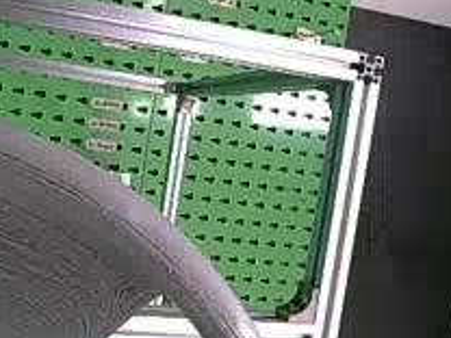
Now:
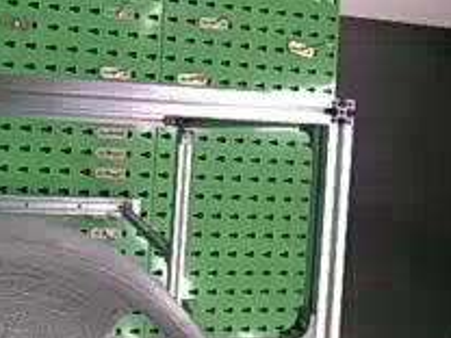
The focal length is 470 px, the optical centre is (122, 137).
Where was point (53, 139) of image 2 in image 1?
[45, 105]
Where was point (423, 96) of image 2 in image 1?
[426, 97]
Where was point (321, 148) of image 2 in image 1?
[342, 111]
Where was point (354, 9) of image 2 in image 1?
[366, 2]
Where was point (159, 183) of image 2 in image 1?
[151, 159]
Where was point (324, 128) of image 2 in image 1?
[347, 87]
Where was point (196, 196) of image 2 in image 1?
[188, 175]
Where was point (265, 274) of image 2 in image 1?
[250, 261]
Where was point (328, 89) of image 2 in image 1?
hidden
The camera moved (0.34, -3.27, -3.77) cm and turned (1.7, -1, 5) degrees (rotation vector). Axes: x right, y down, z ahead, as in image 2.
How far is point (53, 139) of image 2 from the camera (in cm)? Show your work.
In image 1: (45, 105)
Lens distortion: small
Without the rotation = (45, 105) rotated by (-1.7, 1, -5) degrees = (52, 125)
Disparity in y = 125 − 139 = -14 px
Pixels from centre = 125 − 137 = -12 px
Depth = (focal length × move down − pixels from centre × move ahead) ÷ disparity = (470 × (-3.27) − (-12) × (-3.77)) ÷ (-14) = (-1536.9 − 45.24) ÷ (-14) = -1582.14 ÷ (-14) = 113.0 cm
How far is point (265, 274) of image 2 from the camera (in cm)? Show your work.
In image 1: (250, 261)
Lens distortion: small
Without the rotation = (250, 261) rotated by (-1.7, 1, -5) degrees = (271, 265)
Disparity in y = 265 − 274 = -9 px, too small to triangulate
Depth ≈ 125.4 cm
